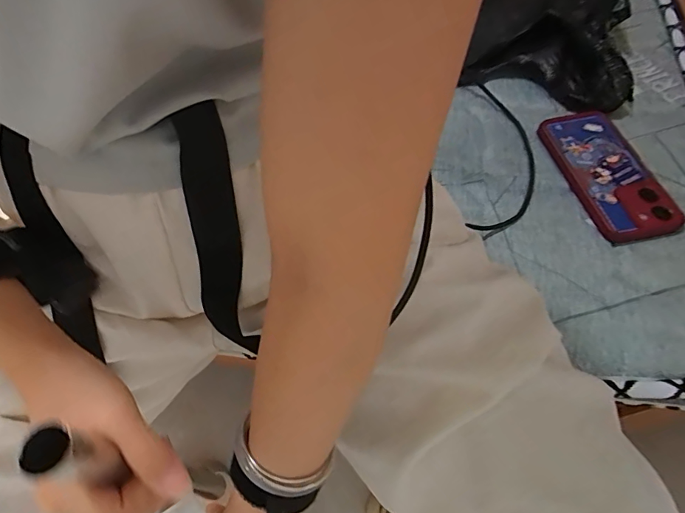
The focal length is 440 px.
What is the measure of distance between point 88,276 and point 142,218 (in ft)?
0.232

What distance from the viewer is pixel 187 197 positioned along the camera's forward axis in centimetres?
27.0

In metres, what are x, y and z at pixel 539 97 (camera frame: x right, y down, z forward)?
(0.235, -0.193, 0.555)

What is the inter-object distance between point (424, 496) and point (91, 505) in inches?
9.30

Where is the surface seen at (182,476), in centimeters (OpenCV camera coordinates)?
(-8.2, 11.3, 21.6)

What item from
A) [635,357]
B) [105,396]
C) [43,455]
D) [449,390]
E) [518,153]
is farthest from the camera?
[518,153]

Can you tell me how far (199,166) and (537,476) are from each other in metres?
0.290

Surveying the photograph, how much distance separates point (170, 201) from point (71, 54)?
0.123 meters

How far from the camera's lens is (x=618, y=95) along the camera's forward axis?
539 millimetres

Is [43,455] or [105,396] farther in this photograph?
[105,396]

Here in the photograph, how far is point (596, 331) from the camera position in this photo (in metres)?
0.422

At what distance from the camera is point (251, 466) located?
0.249 meters

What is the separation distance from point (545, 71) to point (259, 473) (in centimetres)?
54.2

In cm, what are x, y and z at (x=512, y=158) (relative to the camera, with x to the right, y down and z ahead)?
(19.0, -11.2, 51.7)

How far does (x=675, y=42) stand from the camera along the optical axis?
605 mm

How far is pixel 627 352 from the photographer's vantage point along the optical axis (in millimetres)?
414

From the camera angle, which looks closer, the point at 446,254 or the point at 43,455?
the point at 43,455

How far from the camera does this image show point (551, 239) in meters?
0.458

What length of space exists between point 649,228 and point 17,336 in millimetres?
541

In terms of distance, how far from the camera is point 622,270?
17.84 inches

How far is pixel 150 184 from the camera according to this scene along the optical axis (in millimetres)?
266

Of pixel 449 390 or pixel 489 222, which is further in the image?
pixel 489 222

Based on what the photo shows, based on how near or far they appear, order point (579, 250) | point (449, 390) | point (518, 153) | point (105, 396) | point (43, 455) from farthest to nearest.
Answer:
point (518, 153)
point (579, 250)
point (449, 390)
point (105, 396)
point (43, 455)
